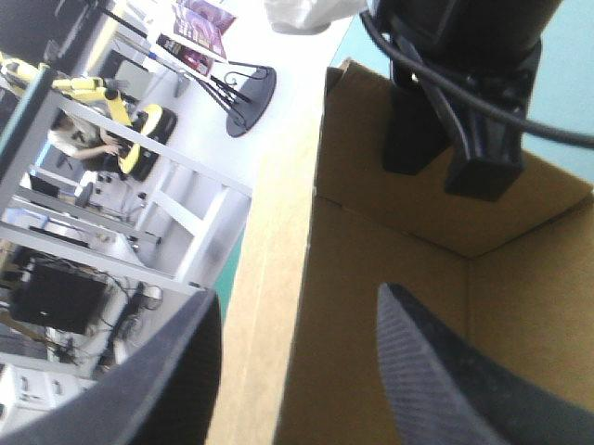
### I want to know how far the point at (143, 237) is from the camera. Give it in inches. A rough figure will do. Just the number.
132

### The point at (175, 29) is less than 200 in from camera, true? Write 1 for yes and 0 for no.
1

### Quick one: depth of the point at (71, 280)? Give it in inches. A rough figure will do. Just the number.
117

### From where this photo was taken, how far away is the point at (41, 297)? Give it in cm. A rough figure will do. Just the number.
290

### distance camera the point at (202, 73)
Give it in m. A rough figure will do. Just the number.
3.05

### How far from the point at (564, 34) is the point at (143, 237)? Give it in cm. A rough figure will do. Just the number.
330

